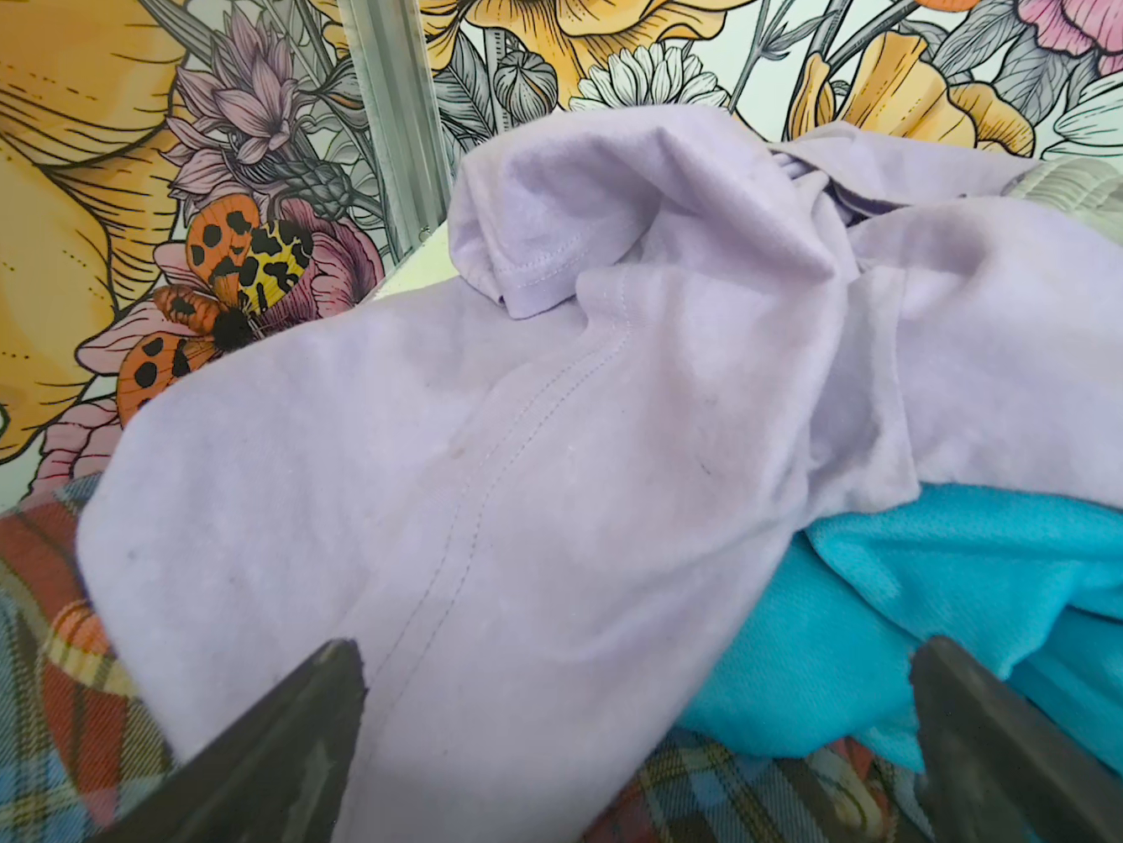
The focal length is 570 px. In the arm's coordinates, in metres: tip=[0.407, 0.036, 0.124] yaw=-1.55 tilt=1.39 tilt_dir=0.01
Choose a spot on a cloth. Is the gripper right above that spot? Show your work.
Cloth: pixel (1121, 624)
Where the gripper would land: (633, 741)
Error right in the image: about 0.103 m
Error up in the image: about 0.017 m
Image right, in the arm's axes = (cos(yaw), sin(yaw)) = (cos(-1.55), sin(-1.55)) = (0.021, -1.000)
Image up, in the arm's axes = (-sin(yaw), cos(yaw)) = (1.000, 0.021)
Move = error right * image right + error up * image up = 0.103 * (0.021, -1.000) + 0.017 * (1.000, 0.021) = (0.019, -0.103) m
New position = tip + move = (0.407, 0.036) + (0.019, -0.103) = (0.426, -0.067) m
Distance to move = sqrt(0.019^2 + (-0.103)^2) = 0.105 m
Lined up (within 0.02 m)? 0.105 >= 0.02, so no
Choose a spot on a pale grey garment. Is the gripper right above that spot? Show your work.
Pale grey garment: pixel (505, 476)
Where the gripper would land: (633, 741)
Error right in the image: about -0.031 m
Error up in the image: about 0.049 m
Image right, in the arm's axes = (cos(yaw), sin(yaw)) = (cos(-1.55), sin(-1.55)) = (0.021, -1.000)
Image up, in the arm's axes = (-sin(yaw), cos(yaw)) = (1.000, 0.021)
Move = error right * image right + error up * image up = -0.031 * (0.021, -1.000) + 0.049 * (1.000, 0.021) = (0.048, 0.032) m
New position = tip + move = (0.407, 0.036) + (0.048, 0.032) = (0.455, 0.068) m
Distance to move = sqrt(0.048^2 + 0.032^2) = 0.058 m
Lined up (within 0.02 m)? 0.058 >= 0.02, so no
